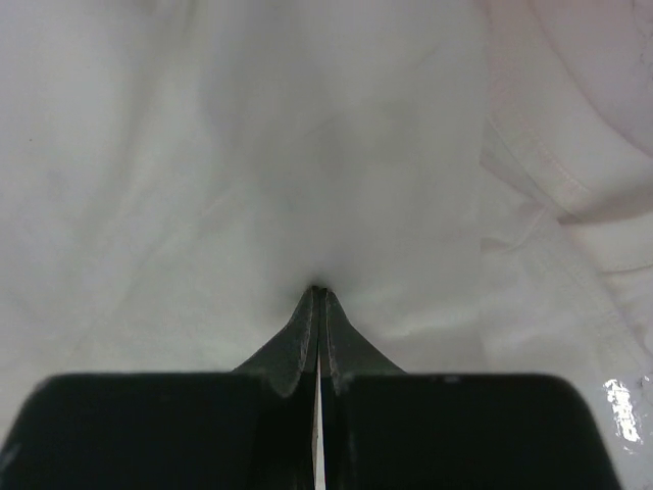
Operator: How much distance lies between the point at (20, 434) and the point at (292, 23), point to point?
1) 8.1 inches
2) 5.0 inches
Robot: 2)
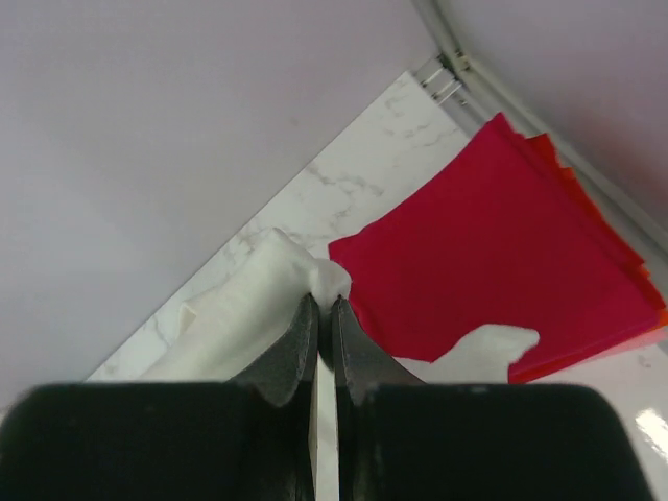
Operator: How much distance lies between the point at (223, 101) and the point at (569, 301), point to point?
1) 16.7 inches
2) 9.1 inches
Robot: 1)
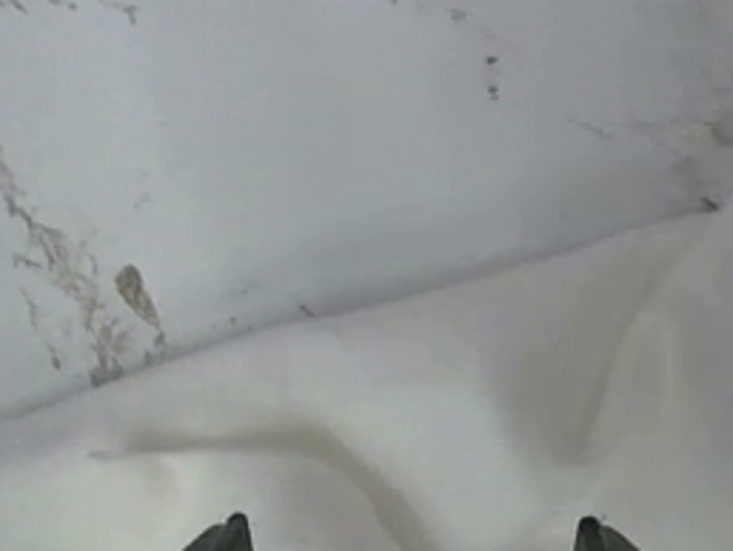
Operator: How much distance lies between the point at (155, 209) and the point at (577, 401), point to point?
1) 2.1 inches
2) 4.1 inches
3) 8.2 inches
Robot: 2)
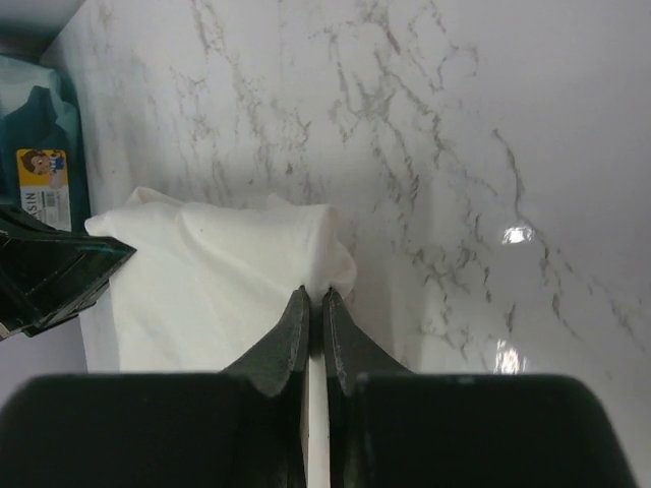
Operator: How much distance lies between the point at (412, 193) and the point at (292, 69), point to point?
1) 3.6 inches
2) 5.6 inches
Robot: 1)
